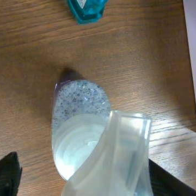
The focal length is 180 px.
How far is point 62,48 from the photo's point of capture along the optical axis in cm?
20.7

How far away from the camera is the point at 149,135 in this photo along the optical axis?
249 millimetres

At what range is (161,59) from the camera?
235mm

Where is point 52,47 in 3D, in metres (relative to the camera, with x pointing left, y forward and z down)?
(0.055, 0.204, -0.059)

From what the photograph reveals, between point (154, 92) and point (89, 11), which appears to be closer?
point (89, 11)

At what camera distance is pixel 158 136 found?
0.257m

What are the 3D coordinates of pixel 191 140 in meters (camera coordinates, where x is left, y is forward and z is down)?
(-0.133, 0.270, 0.061)

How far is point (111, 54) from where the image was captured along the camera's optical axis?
0.723ft

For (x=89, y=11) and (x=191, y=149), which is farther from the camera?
(x=191, y=149)

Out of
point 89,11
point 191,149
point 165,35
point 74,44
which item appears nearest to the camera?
point 89,11

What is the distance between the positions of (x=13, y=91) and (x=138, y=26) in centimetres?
17.0

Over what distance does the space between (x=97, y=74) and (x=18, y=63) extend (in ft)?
0.317

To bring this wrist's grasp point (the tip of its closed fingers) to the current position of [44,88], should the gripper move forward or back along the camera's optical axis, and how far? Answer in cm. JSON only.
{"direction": "forward", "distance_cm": 11.6}

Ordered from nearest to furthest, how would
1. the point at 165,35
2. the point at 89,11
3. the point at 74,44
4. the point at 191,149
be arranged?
the point at 89,11 → the point at 74,44 → the point at 165,35 → the point at 191,149

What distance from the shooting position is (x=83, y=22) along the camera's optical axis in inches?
7.41

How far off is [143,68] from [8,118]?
18.2 centimetres

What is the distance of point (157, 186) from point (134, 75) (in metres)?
0.177

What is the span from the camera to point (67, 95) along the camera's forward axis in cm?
12.1

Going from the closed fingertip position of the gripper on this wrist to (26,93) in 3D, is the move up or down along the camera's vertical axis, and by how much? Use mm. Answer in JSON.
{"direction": "up", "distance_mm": 40}

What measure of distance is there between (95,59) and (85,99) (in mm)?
108

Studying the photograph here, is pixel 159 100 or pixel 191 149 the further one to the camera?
pixel 191 149

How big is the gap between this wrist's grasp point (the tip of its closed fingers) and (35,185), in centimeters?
18.0

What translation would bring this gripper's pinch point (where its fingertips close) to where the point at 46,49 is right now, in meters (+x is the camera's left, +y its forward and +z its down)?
(0.048, 0.108, -0.091)

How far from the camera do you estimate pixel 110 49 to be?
0.719ft

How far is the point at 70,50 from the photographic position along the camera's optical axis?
0.685ft

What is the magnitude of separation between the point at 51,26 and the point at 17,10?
0.042 m

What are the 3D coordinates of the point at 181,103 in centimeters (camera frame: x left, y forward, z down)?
(-11.2, 25.4, 0.8)
